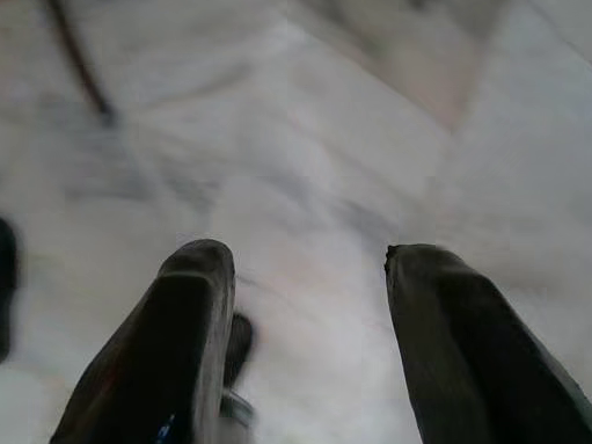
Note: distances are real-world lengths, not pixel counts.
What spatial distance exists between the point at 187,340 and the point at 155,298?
0.40 inches

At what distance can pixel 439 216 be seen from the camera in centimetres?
64.7

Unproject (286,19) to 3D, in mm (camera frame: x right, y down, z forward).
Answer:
(-13, -279, 638)

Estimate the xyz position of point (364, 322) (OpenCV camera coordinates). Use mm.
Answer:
(92, 136, 634)

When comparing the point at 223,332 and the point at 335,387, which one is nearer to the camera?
the point at 223,332

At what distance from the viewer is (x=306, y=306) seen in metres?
0.629

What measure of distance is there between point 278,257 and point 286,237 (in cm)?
3.0

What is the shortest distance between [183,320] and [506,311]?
1.83 inches

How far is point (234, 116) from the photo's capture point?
0.621 metres

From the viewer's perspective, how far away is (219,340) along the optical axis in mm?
77

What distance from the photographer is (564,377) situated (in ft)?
0.201

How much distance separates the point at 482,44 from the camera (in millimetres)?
663

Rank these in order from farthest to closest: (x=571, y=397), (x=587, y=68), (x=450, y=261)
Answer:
1. (x=587, y=68)
2. (x=450, y=261)
3. (x=571, y=397)

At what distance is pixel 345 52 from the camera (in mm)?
636

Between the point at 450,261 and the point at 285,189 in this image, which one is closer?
the point at 450,261

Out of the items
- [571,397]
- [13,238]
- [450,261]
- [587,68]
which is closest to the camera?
[571,397]

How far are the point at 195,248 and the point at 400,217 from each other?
0.578 m

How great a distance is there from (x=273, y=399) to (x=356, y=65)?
0.465 m

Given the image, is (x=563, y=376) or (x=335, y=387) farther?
(x=335, y=387)

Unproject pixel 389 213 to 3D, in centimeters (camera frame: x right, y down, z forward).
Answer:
(12.8, -1.2, 64.0)

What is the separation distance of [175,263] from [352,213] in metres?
0.566

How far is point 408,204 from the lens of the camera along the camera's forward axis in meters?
0.643

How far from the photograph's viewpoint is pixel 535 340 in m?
0.065
